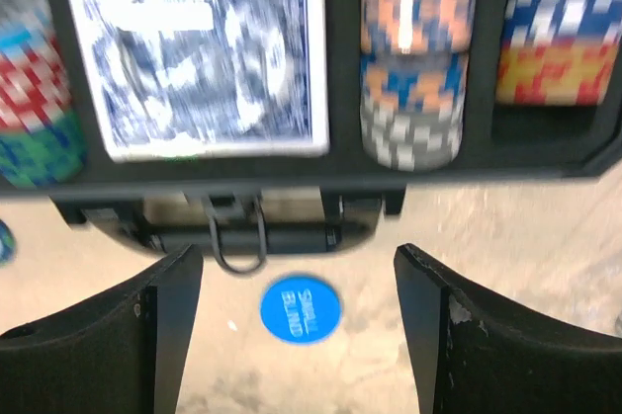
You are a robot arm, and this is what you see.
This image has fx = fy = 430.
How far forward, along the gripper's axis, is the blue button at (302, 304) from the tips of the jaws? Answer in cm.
About 3.9cm.
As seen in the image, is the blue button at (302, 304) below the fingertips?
Yep.
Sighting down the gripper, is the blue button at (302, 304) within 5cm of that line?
Nope.
